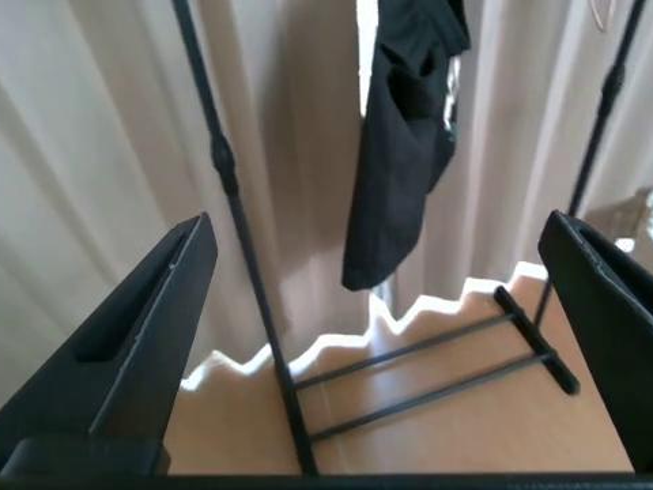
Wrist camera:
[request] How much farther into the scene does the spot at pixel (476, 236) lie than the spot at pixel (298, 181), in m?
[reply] 0.35 metres
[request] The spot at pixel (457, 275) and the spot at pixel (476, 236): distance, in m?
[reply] 0.14 metres
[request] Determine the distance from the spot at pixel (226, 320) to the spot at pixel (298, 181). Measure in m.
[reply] 0.48 metres
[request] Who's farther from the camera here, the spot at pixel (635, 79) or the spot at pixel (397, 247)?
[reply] The spot at pixel (635, 79)
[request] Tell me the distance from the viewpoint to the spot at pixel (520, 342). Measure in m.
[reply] 1.32 metres
